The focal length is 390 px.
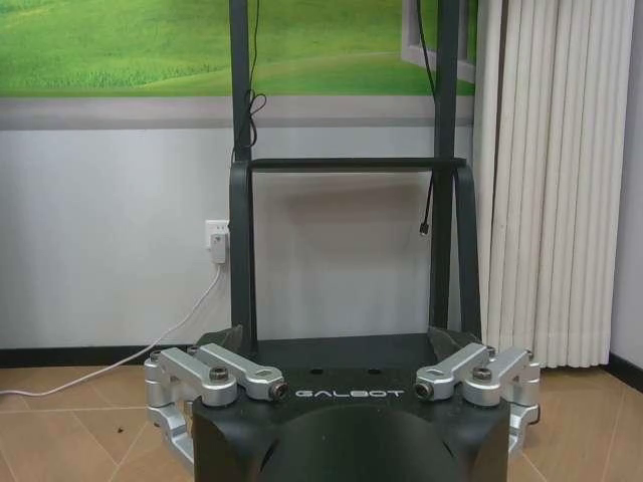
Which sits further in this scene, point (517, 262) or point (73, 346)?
point (73, 346)

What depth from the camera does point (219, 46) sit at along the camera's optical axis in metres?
1.061

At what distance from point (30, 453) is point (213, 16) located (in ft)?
3.659

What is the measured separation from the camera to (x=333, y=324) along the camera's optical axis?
1197mm

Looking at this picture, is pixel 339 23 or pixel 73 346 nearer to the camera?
pixel 339 23

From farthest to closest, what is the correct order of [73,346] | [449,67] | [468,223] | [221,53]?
[73,346] > [221,53] > [449,67] > [468,223]

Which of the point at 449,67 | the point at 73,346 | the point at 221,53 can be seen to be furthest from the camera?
the point at 73,346

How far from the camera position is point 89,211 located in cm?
111.3

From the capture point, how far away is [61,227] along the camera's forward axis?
3.662ft

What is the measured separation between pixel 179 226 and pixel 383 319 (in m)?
0.666

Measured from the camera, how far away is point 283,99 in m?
1.093

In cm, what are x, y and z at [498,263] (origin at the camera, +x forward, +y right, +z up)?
(103.8, 48.4, -5.1)

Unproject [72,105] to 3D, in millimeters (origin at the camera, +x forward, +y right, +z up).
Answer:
(1066, -664, 379)

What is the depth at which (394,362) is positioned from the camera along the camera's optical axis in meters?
0.994

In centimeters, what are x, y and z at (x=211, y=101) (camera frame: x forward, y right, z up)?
(108.2, -28.8, 39.4)

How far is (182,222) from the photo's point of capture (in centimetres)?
113.1

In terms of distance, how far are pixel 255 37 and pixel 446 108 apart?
54.5 cm

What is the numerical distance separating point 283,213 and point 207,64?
1.493 feet

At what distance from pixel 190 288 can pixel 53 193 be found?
463 millimetres

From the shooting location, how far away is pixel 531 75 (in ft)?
3.181

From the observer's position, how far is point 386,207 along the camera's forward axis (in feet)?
3.780

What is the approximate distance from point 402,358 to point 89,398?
0.810m
